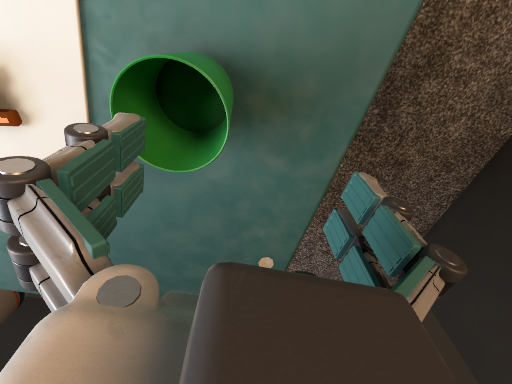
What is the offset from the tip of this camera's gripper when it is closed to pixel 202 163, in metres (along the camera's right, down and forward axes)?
(-0.039, -0.017, 0.055)

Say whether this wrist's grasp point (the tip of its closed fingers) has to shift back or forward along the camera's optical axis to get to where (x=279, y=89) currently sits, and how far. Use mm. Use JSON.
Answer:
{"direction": "forward", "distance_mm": 109}

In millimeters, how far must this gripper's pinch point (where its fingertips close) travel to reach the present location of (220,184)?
176

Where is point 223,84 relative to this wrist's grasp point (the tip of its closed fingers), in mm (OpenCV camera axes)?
(-21, -80, 47)

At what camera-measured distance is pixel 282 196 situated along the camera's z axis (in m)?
0.33

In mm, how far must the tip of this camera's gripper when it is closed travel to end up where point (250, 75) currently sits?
152

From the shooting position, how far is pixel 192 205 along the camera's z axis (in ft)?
1.11

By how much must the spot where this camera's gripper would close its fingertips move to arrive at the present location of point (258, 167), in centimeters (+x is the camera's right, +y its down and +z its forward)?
(0.9, -2.4, 15.9)

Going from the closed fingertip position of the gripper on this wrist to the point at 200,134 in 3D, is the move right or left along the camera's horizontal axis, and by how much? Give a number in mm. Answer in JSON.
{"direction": "left", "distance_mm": 55}

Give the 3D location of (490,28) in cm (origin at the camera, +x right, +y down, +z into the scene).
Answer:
(85.2, -59.4, 88.9)

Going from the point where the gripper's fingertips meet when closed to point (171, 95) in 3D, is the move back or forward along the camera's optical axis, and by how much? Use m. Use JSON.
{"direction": "forward", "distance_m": 0.102}

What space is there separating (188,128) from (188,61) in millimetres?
115

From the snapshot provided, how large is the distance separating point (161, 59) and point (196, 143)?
7.8cm

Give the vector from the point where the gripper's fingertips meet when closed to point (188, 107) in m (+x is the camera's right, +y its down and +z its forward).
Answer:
(-0.066, -0.082, 0.109)

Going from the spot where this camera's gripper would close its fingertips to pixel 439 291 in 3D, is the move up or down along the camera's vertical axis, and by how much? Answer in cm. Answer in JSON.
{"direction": "down", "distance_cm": 4.1}

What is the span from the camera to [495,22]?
879 mm

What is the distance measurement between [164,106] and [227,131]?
0.11 m

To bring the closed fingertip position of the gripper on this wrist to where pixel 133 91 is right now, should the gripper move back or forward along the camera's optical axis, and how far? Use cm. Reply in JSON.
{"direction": "forward", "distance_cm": 5.1}

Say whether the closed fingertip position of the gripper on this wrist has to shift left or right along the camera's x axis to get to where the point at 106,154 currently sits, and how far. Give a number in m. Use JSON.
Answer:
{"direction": "left", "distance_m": 0.052}

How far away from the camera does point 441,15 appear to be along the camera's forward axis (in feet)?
2.84
